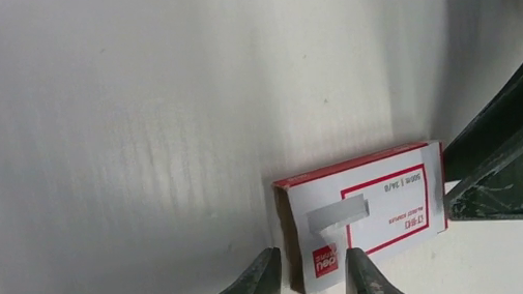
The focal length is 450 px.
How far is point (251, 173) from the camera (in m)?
0.143
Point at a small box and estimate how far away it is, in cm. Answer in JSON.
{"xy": [364, 204], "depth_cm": 15.8}
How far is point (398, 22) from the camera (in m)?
0.173
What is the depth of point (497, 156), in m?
0.157
